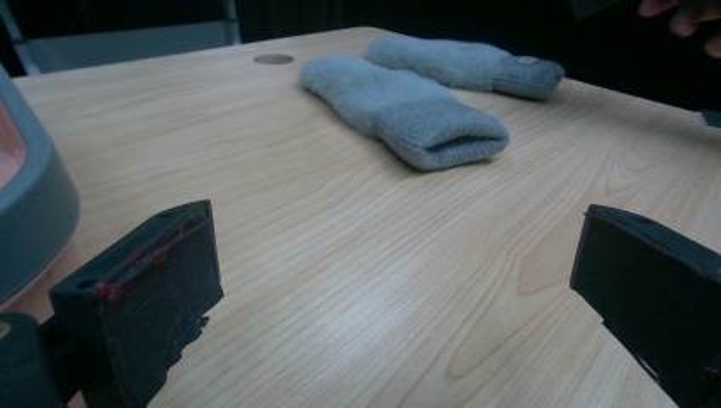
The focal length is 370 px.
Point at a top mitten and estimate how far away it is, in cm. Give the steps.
Position in the image: (470, 65)
Edges: (367, 48), (560, 81)
Apparent span = sqrt((560 - 367)**2 + (81 - 48)**2) = 196 px
True span ~ 21.3 cm
Depth = focal length * true span / apparent span = 370 * 21.3 / 196 = 40.2 cm
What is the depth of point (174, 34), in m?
1.178
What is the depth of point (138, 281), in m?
0.061
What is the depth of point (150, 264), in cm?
6.4
